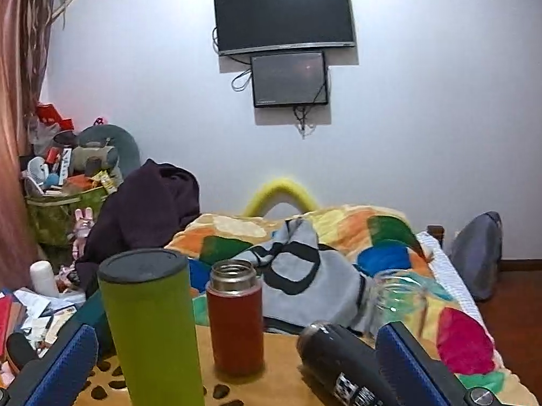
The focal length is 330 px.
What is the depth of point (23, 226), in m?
1.814
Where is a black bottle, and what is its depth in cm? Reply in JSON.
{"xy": [359, 391], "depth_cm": 25.8}
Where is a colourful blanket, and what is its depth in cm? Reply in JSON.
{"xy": [351, 226], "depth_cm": 100.7}
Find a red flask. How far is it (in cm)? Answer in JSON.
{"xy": [235, 316], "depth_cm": 34.5}
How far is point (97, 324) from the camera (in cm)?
39.4
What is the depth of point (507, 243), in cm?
157.7
